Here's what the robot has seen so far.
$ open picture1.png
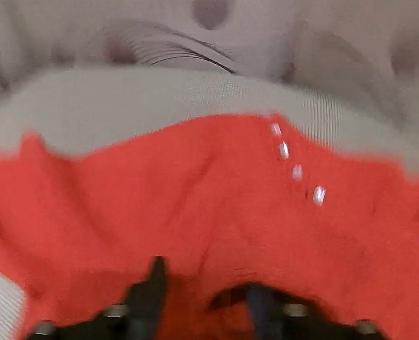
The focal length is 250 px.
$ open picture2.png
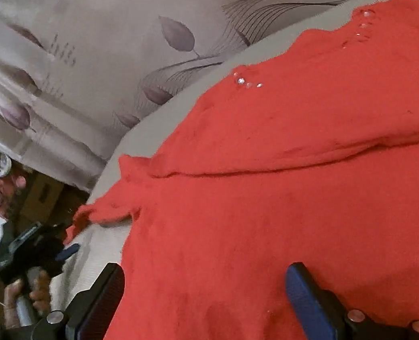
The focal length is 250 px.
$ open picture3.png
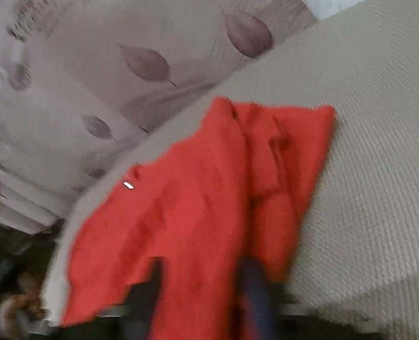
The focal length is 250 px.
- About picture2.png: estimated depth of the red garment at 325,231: 110 mm
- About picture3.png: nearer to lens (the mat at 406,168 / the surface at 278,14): the mat at 406,168
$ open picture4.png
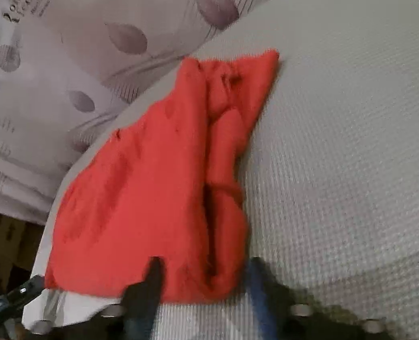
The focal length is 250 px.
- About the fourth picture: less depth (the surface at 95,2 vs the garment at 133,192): the garment at 133,192
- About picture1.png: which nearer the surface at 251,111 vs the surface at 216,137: the surface at 216,137
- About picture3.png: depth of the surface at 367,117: 144 mm
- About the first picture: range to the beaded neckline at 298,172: 198 mm
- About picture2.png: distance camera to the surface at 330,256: 101 mm
